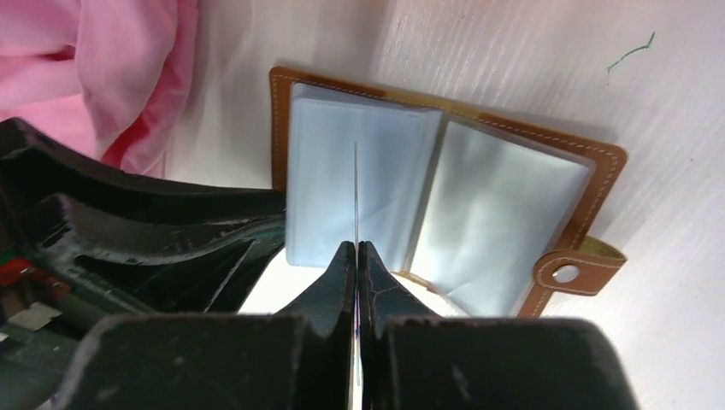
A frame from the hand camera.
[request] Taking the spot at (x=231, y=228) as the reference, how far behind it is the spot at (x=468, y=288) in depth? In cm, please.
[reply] 4.8cm
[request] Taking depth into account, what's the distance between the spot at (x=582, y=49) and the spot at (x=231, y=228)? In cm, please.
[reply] 15.5cm
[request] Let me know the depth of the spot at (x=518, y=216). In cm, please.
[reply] 16.9cm
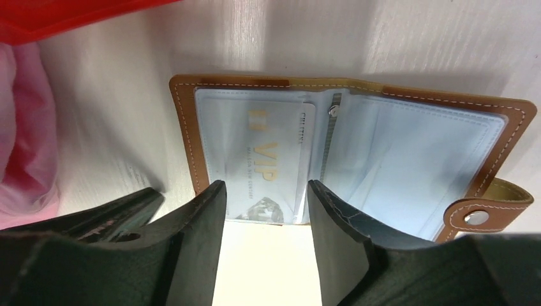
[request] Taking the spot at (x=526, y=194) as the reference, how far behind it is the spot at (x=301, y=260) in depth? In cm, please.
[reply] 9.6cm
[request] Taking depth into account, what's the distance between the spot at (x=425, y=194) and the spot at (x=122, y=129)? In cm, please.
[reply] 17.2cm
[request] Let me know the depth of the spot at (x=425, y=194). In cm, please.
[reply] 14.4cm
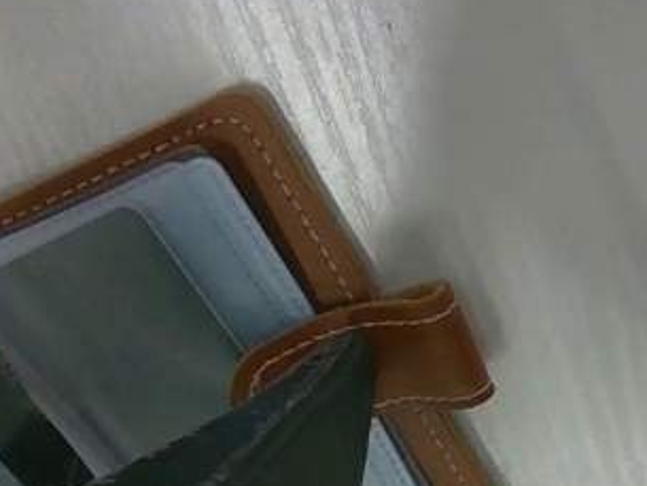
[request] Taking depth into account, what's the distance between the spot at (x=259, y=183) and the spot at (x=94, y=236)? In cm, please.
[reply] 2.7cm
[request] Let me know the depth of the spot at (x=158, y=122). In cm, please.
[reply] 15.3cm
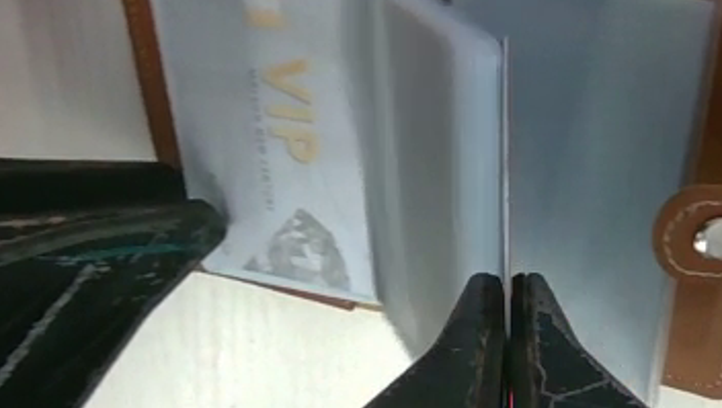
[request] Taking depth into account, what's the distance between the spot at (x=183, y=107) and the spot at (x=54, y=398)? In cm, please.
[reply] 7.5cm
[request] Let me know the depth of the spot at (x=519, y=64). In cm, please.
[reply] 18.8cm
